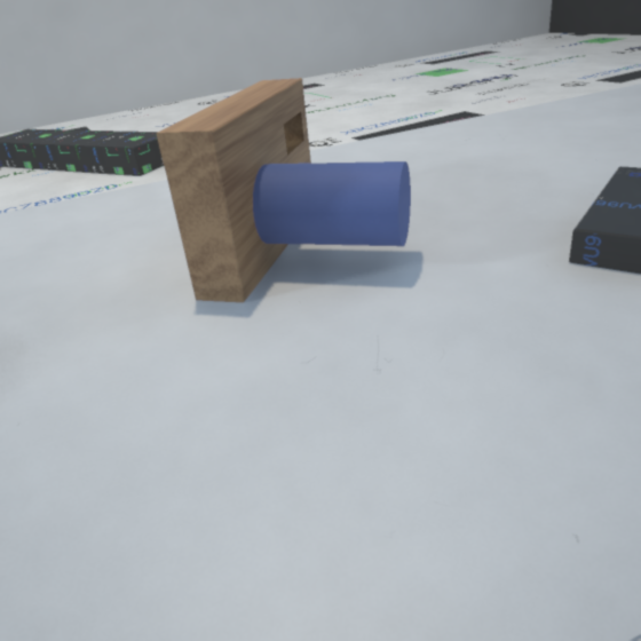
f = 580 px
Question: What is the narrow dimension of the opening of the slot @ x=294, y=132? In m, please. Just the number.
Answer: 0.014

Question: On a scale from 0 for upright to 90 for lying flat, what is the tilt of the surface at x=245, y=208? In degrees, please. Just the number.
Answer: 0

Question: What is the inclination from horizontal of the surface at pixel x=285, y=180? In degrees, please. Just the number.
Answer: 35

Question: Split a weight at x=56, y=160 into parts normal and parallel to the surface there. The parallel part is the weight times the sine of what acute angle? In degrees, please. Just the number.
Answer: 90

